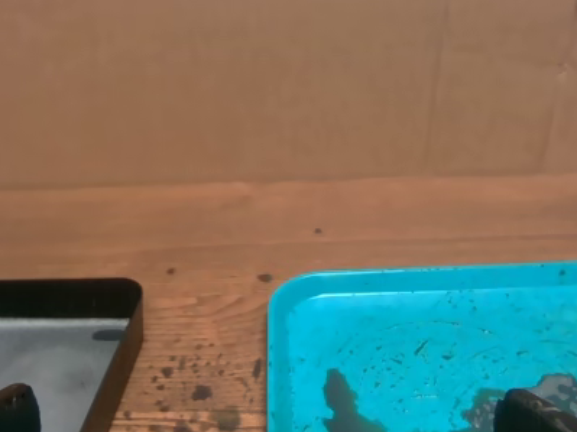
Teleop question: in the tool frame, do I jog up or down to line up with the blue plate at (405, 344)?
Down.
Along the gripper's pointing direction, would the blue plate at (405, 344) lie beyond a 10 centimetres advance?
Yes.
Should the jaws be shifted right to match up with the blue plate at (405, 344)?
Yes.
